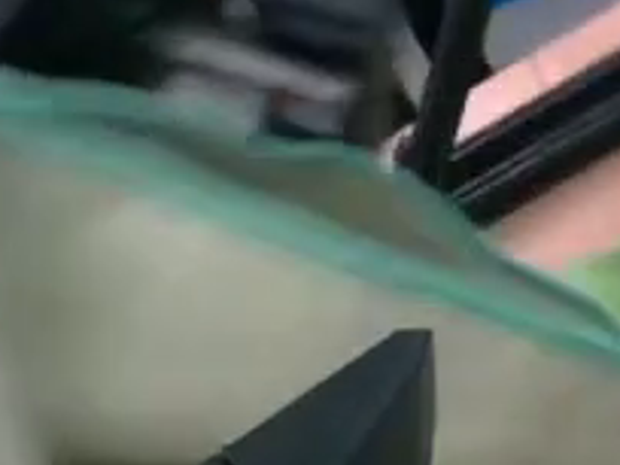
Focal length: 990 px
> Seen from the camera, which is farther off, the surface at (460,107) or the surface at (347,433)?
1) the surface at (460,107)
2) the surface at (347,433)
1)
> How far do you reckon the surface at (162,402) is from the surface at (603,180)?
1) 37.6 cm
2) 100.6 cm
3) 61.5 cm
1)
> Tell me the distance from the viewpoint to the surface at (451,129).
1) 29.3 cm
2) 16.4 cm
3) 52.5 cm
3)
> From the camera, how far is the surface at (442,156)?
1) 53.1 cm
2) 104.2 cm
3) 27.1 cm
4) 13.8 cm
1)
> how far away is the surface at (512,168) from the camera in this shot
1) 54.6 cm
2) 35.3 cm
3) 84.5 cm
1)
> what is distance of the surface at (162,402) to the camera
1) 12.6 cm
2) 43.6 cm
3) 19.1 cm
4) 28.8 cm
3)
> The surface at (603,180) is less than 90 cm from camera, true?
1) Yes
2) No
1)
